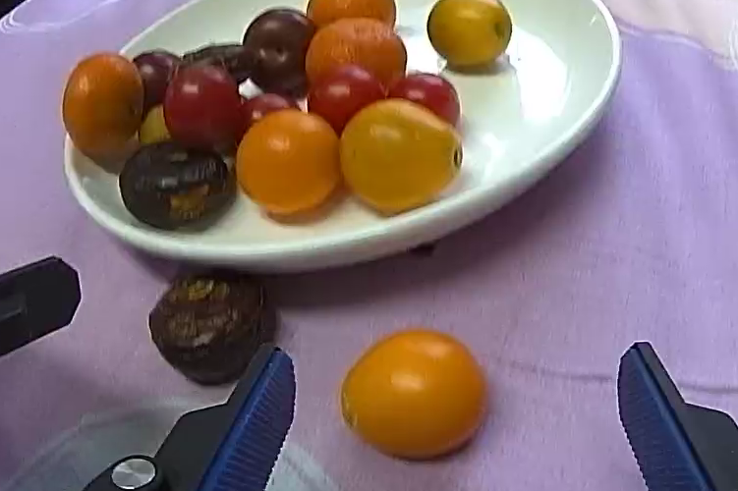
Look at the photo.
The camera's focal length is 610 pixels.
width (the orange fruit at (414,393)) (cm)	3.9
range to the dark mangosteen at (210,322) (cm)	17.0
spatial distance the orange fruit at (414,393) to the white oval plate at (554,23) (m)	0.204
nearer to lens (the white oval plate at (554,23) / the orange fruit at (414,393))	orange fruit
